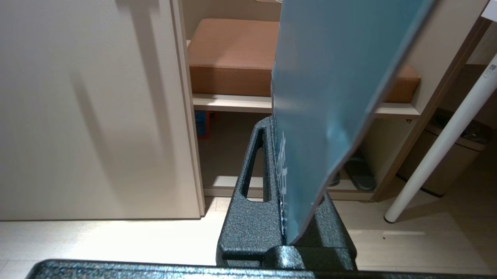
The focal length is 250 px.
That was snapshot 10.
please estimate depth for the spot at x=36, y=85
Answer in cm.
54.8
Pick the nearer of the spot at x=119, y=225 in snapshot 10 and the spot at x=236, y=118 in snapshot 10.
spot at x=119, y=225 in snapshot 10
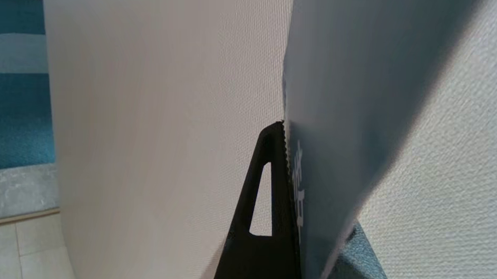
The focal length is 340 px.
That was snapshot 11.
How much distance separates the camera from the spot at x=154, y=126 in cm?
30.8
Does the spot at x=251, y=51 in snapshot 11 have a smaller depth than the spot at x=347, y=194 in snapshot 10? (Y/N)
Y
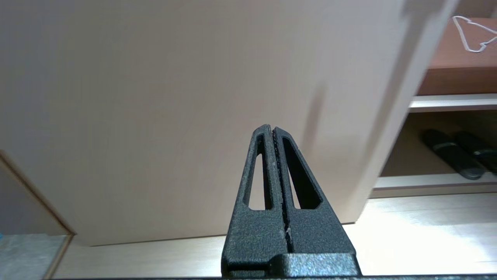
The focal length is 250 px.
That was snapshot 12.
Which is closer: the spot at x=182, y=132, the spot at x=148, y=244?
spot at x=182, y=132
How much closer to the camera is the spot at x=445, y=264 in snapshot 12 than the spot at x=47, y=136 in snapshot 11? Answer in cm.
57.3
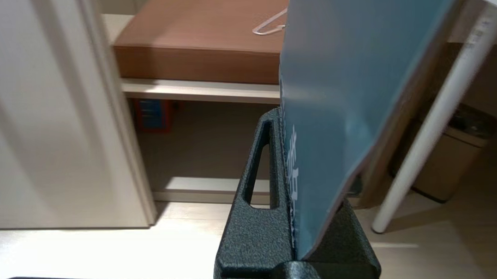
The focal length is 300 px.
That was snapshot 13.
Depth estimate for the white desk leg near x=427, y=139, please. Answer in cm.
67.4
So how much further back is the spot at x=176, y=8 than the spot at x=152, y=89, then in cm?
14.5
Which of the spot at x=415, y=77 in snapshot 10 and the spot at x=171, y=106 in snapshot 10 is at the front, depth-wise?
spot at x=171, y=106 in snapshot 10
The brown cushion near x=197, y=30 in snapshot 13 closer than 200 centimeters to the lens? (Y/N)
Y
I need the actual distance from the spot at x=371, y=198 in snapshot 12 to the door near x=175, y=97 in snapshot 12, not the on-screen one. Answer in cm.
84.2
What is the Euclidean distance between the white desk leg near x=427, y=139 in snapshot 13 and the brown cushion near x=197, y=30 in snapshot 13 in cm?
61.8
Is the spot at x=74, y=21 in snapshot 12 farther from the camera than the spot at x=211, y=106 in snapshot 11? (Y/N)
Y
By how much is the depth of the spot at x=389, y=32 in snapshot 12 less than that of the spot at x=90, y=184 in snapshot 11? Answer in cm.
9.9
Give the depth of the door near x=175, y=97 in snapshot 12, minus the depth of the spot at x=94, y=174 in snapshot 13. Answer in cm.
-23.1
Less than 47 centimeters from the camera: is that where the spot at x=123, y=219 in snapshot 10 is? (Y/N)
N
